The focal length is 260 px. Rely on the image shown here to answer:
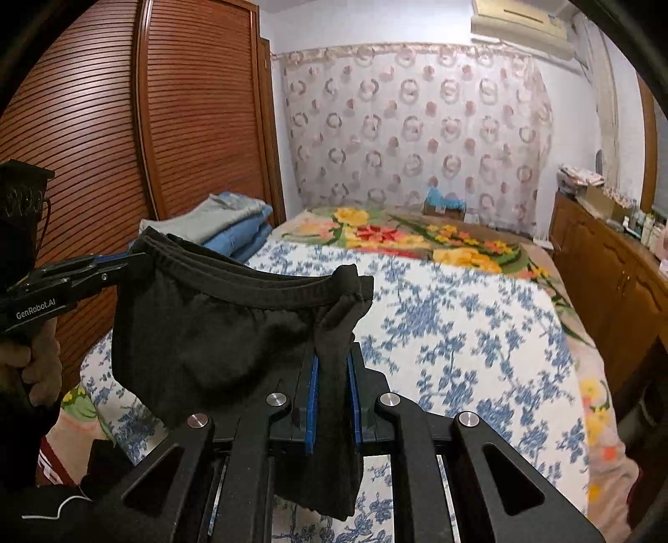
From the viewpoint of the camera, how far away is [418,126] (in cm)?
154.3

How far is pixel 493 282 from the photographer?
40.0cm

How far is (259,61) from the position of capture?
1.044 meters

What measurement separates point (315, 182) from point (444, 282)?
5.842ft

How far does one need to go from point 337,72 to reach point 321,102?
0.872 feet

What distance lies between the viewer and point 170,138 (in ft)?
2.384

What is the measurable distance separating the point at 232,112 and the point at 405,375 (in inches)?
51.36

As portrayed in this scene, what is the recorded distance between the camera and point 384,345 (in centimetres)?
31.3

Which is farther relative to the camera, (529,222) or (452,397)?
(529,222)

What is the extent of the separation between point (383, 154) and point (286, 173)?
77.3 cm

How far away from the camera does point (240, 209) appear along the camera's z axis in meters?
0.462

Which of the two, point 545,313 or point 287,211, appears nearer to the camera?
point 545,313

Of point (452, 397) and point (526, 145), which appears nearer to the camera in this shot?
point (452, 397)

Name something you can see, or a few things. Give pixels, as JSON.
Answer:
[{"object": "slatted wooden wardrobe", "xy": [124, 124]}]

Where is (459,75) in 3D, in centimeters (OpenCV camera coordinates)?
(86.6, -142.6, 122.8)

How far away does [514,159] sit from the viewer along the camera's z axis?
1.422 m

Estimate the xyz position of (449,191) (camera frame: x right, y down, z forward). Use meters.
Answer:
(0.860, -0.684, 1.725)

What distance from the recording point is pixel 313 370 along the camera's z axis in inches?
3.69
